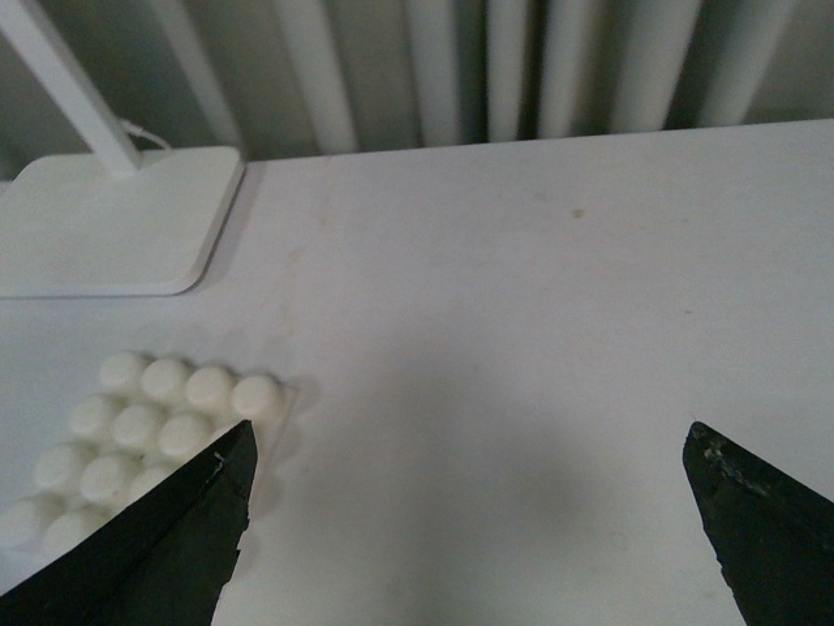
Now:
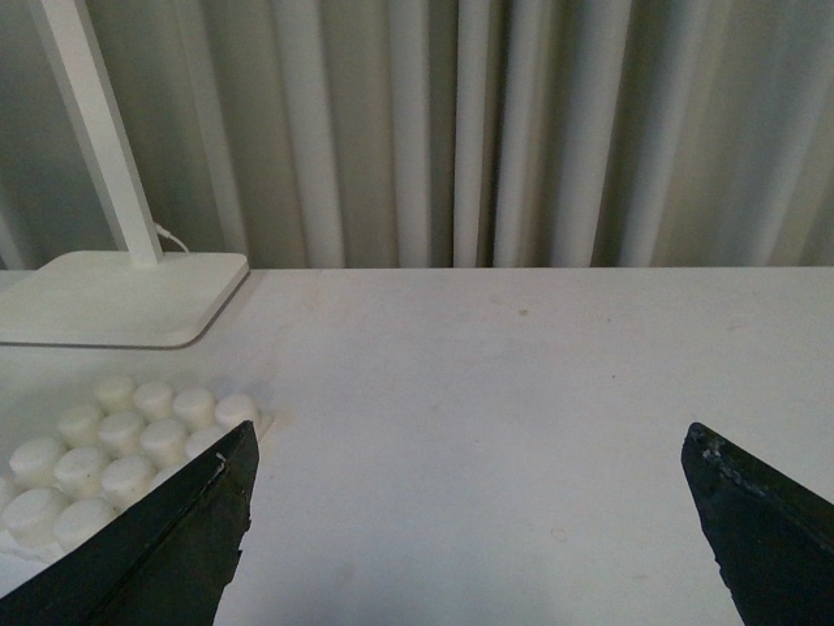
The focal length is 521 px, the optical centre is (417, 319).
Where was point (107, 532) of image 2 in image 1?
on the gripper
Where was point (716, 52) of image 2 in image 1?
out of view
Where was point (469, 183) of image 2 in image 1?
[507, 31]
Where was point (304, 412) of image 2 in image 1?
[330, 380]
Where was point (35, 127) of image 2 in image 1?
out of view
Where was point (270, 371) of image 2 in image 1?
[287, 320]
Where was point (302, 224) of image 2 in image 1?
[299, 96]
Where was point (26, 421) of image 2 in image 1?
[43, 403]
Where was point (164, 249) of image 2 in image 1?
[141, 148]
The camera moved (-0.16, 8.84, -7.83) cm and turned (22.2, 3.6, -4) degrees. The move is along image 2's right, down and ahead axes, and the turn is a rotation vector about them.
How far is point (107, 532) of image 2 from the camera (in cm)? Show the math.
In image 1: it moves with the camera, so can't triangulate
Depth: about 7.1 cm
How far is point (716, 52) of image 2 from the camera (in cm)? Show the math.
In image 1: out of view, so can't triangulate
Depth: about 46.1 cm
